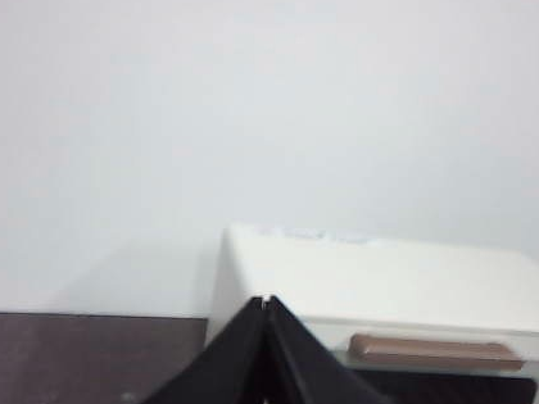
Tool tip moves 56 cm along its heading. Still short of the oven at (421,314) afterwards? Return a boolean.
false

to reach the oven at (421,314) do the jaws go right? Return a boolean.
true

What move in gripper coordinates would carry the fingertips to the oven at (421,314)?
13.1 cm right, then 19.1 cm down, then 31.7 cm forward

